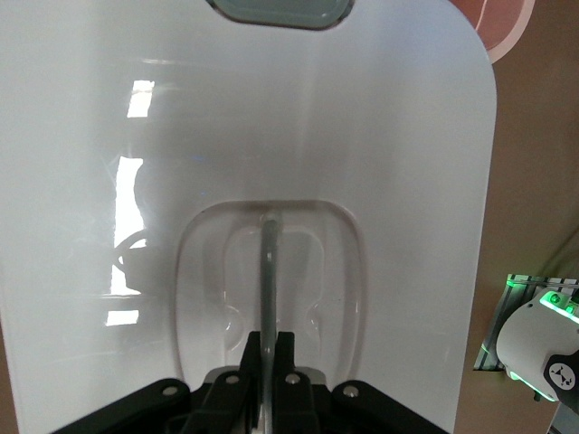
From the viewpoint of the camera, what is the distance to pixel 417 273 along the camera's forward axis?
19.9cm

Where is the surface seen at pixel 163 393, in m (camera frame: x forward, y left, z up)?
(0.107, 0.040, -0.053)

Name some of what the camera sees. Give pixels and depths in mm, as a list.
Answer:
- box [407,154]: 181 mm
- lid [308,136]: 174 mm

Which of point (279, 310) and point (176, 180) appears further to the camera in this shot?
point (279, 310)

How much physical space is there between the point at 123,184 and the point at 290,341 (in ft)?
0.35

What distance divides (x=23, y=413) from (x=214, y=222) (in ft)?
0.41

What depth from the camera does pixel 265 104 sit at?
0.549ft

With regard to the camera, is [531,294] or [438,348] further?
[531,294]

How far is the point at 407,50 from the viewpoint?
167mm

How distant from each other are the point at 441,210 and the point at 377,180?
1.60 inches

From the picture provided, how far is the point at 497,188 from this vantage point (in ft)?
1.75

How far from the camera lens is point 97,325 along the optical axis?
0.17 metres

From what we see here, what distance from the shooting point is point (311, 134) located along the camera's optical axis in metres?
0.17

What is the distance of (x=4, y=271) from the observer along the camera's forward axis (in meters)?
0.15

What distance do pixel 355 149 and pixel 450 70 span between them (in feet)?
0.20

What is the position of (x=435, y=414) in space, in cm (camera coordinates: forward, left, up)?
(21.7, -8.9, -12.1)

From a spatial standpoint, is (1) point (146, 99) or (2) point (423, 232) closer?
(1) point (146, 99)

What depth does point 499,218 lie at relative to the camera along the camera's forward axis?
55.3 centimetres
